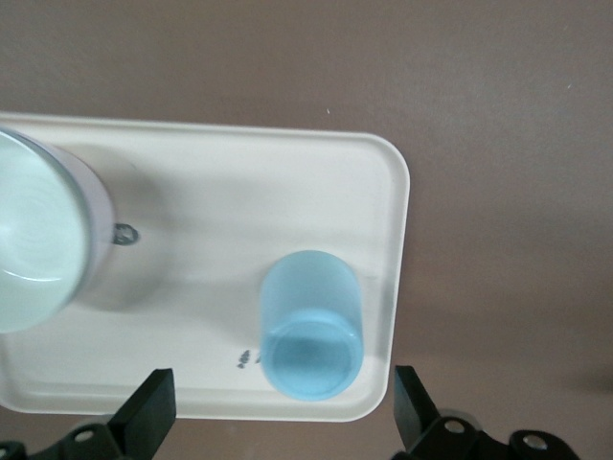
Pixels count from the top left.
[request] My fingers need to get to the tray at (220, 200). Left or right, up or down, forward or back, by how much each?
[reply] 5 cm left, 8 cm up, 10 cm forward.
[request] Do we move right or left to line up with the light blue cup at (311, 297)?
[reply] Right.
[request] What's the approach-axis offset to the light blue cup at (311, 297) from the fingertips?
[reply] 5 cm.
